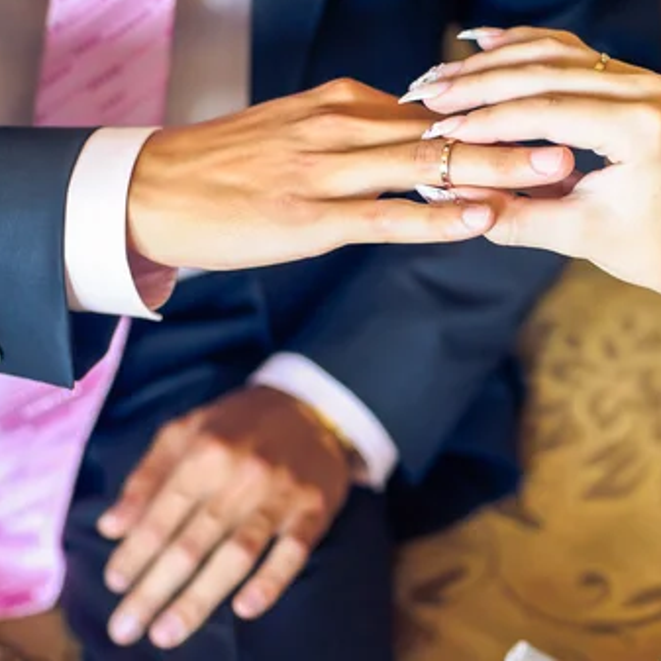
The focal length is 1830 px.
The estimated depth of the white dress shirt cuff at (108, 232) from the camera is 31.0 inches.
